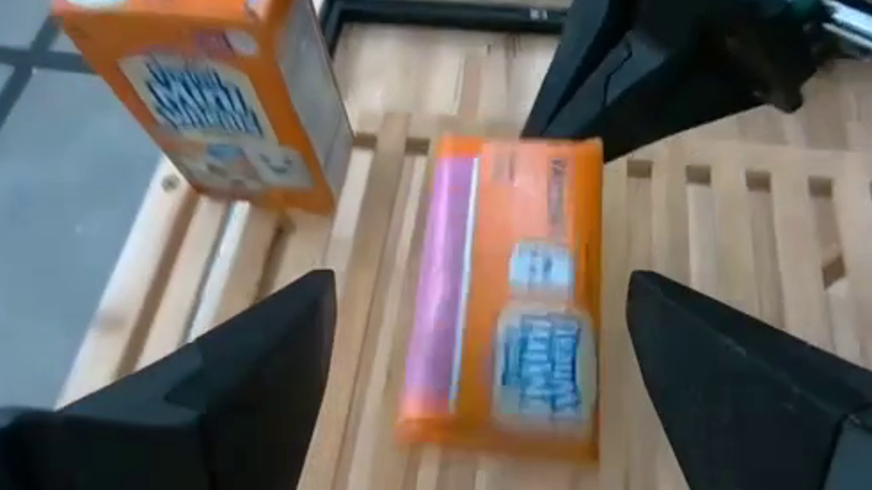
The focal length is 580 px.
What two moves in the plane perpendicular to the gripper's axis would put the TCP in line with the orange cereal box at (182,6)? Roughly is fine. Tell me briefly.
Shift 9 centimeters left and 5 centimeters up.
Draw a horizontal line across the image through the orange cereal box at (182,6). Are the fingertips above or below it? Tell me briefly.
In the image, the fingertips are below the orange cereal box at (182,6).
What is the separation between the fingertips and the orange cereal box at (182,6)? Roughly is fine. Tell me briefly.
About 13 centimeters from the orange cereal box at (182,6).
